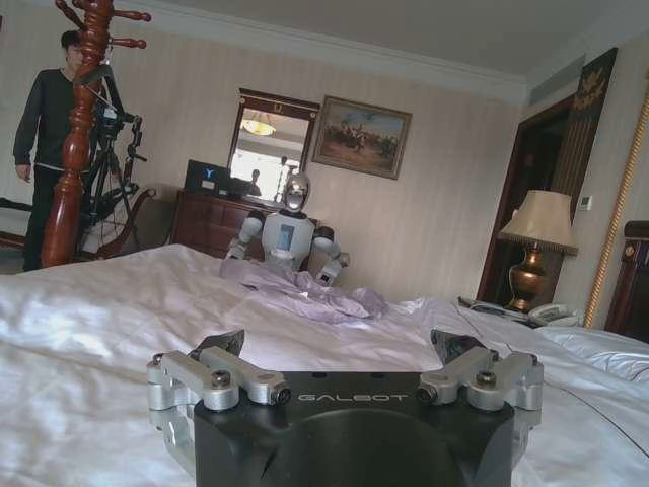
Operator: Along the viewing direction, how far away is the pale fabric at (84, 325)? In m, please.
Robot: ~0.687 m
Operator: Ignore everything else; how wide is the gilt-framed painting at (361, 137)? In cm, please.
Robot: ~79.4 cm
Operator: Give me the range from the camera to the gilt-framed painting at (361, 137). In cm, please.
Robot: ~361.8 cm
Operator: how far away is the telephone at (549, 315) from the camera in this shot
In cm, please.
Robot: ~203.3 cm
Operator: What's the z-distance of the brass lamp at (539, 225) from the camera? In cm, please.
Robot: ~222.3 cm
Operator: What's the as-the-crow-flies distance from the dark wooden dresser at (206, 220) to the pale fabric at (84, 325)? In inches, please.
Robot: ~103.1 in
